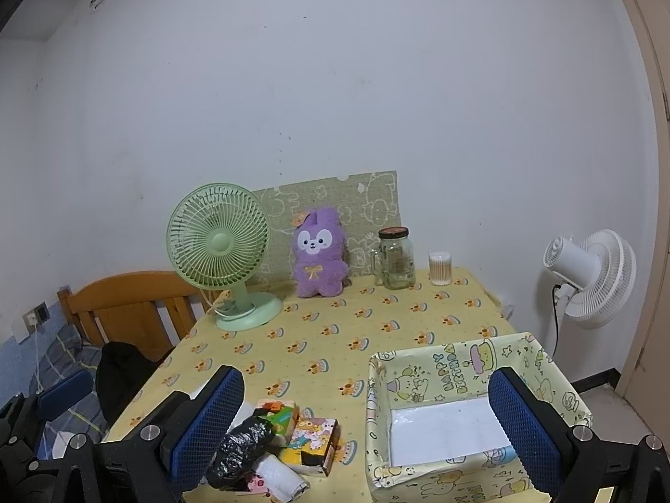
- To grasp the purple plush toy, what opening width is needed? [mm]
- 119 mm
- In terms of depth, which comes first from the camera: the yellow patterned box at (411, 379) or the purple plush toy?
- the yellow patterned box
- nearer the camera? the white floor fan or the white sheet at (462, 428)
- the white sheet
- Tell me how long the purple plush toy is, end to end. [mm]
- 216 mm
